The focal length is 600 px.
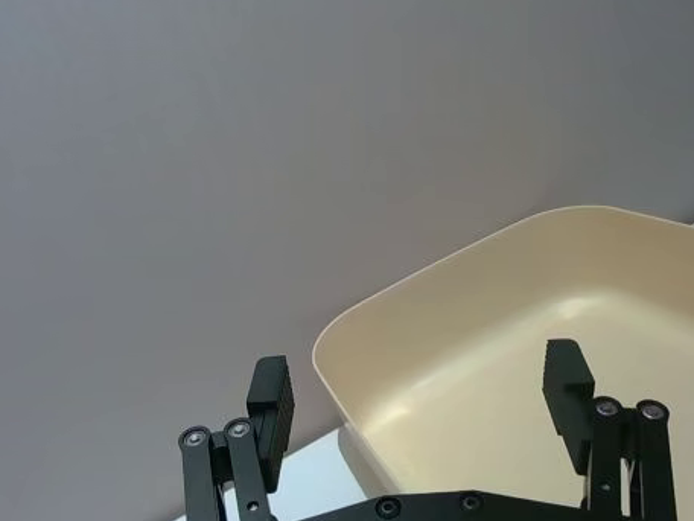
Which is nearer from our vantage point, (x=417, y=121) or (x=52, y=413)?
(x=52, y=413)

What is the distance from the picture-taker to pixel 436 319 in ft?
1.37

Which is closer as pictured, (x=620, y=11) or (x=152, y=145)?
(x=152, y=145)

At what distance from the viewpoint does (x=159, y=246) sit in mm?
339

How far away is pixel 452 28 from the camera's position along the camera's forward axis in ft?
1.24

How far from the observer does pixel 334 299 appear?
39.7 centimetres

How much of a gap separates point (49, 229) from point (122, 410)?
0.374 feet

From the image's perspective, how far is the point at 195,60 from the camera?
0.32 metres

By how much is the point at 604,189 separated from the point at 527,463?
0.25 meters

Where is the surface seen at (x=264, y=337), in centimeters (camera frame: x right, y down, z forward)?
(-5.2, 4.8, 38.3)

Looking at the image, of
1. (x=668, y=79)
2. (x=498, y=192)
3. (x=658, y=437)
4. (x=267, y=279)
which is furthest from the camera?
(x=668, y=79)

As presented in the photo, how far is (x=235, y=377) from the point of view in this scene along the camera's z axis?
38.2cm

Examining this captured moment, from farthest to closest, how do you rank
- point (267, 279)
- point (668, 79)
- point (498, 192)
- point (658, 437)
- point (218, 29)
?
point (668, 79) → point (498, 192) → point (267, 279) → point (218, 29) → point (658, 437)

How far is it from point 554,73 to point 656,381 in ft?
0.73

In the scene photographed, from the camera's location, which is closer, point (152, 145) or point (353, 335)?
point (152, 145)

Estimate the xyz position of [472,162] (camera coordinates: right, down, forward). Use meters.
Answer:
(0.088, -0.069, 0.414)

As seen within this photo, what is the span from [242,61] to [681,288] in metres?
0.31

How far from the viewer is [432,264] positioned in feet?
1.39

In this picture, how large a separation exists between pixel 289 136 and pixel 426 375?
0.613 feet

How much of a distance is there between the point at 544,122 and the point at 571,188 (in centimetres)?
6.2

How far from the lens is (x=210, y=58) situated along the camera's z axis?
322 mm

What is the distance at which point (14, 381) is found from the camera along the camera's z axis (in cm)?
32.6

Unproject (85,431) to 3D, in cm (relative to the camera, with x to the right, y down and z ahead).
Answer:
(-14.9, 9.8, 35.1)
